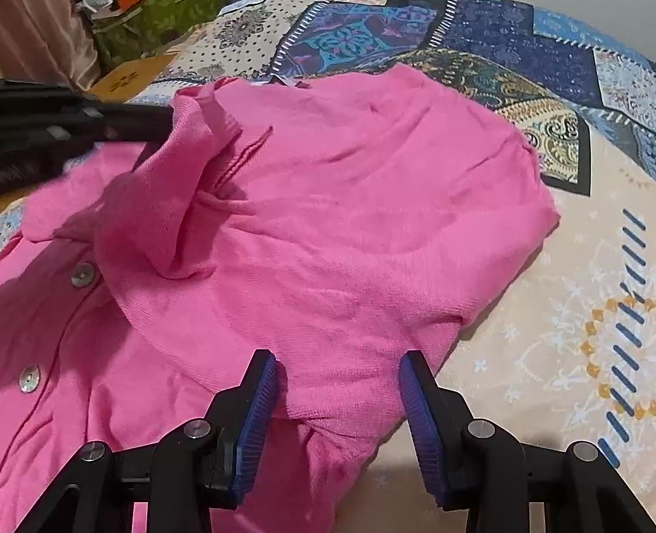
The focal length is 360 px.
The blue-and-cream patchwork-print bedspread at pixel (637, 354) appears at a camera distance of 99 mm.
The z-distance from the camera to the spot at (259, 97) is 224 mm.
A straight line from the spot at (304, 377) to the blue-and-cream patchwork-print bedspread at pixel (637, 354) would be 131 mm long.
A straight line from the spot at (580, 28) to the spot at (121, 139) would be 547 mm long.
Comparing the spot at (84, 199) with the spot at (580, 28), the object at greater depth is the spot at (580, 28).
Seen from the camera, of the spot at (121, 139) and the spot at (86, 440) the further one is the spot at (121, 139).
A string stretched from the spot at (332, 285) to the spot at (86, 440) would measure 121 mm.
The camera depth at the spot at (332, 285) is 126 mm.
